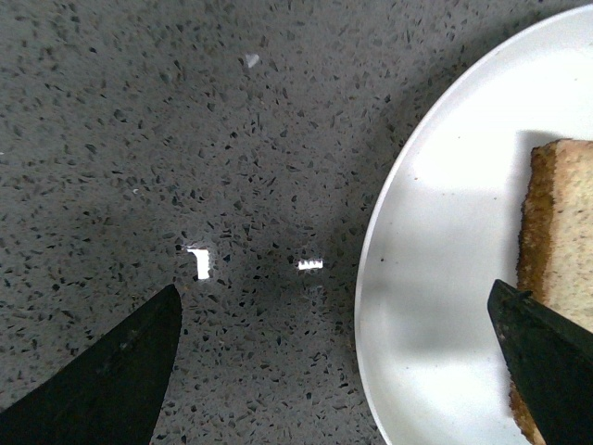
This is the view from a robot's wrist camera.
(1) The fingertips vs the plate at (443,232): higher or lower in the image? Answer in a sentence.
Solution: In the image, the fingertips appear lower than the plate at (443,232).
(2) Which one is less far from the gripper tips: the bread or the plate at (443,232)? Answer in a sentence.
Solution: Of the two candidates, the bread and the plate, the one nearest the TCP is the plate.
